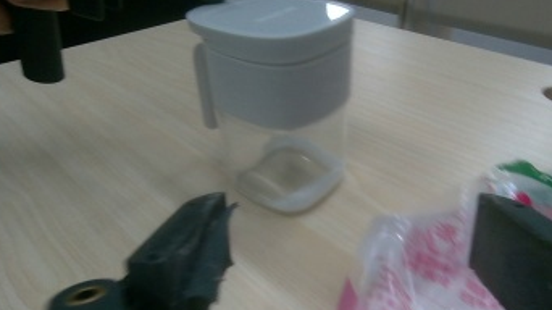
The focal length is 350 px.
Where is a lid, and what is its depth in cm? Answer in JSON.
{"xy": [262, 29], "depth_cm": 17.3}
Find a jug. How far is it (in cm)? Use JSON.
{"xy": [273, 49], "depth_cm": 16.7}
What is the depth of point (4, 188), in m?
0.26
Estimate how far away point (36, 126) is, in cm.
32.6
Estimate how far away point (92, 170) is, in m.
0.28
